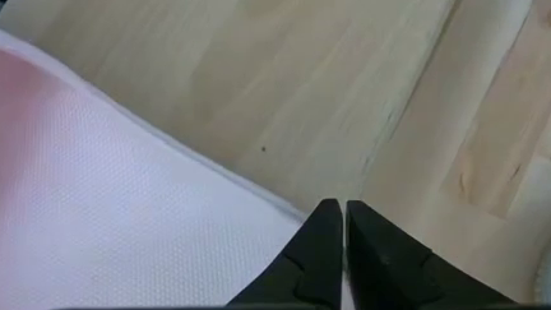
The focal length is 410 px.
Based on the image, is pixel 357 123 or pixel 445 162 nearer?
pixel 357 123

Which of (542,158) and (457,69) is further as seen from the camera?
(457,69)

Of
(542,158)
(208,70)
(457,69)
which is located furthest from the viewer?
(457,69)

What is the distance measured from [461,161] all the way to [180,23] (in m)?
0.20

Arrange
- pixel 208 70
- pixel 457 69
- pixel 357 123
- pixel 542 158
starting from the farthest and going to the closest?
1. pixel 457 69
2. pixel 542 158
3. pixel 208 70
4. pixel 357 123

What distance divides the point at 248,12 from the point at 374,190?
0.532ft

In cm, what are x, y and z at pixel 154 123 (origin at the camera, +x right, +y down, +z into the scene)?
(-4.7, -1.3, 16.8)

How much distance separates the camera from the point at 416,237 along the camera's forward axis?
0.27m

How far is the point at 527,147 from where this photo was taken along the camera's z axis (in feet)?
0.85

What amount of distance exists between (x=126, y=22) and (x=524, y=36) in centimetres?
26.1

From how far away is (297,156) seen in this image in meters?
0.15

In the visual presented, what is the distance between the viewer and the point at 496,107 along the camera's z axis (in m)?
0.27

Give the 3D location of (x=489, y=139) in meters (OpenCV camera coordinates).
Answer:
(0.145, -0.010, 0.268)

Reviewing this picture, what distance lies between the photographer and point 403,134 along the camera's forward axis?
0.942 ft

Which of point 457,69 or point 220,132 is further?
point 457,69

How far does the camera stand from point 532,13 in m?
0.28

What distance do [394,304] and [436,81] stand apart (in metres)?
0.26

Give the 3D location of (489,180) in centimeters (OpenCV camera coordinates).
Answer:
(14.1, 1.7, 26.1)

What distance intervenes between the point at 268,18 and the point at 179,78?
0.04 m

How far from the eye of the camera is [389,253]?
0.07m

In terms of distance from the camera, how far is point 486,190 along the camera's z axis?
26.0 centimetres

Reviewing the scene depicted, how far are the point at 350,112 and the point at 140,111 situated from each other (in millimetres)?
84

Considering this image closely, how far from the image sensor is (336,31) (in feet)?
0.51
